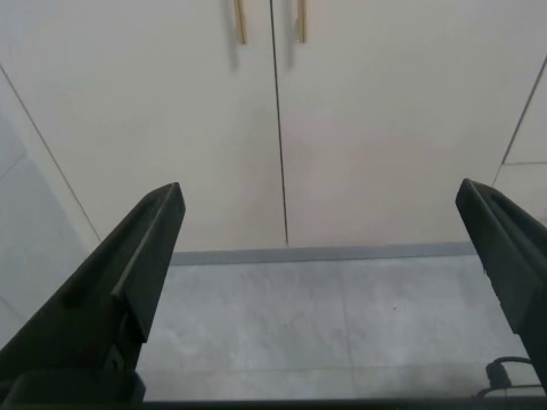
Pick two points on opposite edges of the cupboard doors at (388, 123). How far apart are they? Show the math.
Actual size ≈ 37.7 cm
Endpoints: (282, 123), (516, 123)
Size in pixels = 516 - 282 = 234 px
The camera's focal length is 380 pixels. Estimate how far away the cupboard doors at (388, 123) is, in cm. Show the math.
Depth = focal length × actual size / size in pixels = 380 × 37.7 / 234 = 61.2 cm
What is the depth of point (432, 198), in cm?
70.3
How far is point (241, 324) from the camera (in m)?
0.748
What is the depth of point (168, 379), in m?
0.665
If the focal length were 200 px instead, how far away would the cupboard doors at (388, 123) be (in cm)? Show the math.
Depth = focal length × actual size / size in pixels = 200 × 37.7 / 234 = 32.2 cm
